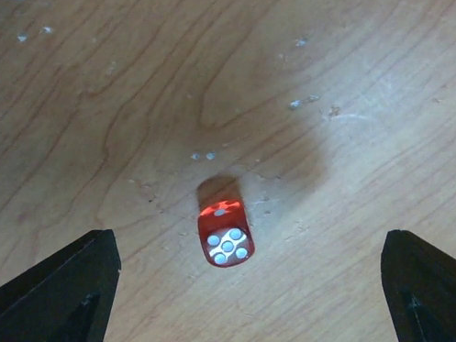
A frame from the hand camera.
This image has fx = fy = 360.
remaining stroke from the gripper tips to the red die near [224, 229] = 1.4 cm.
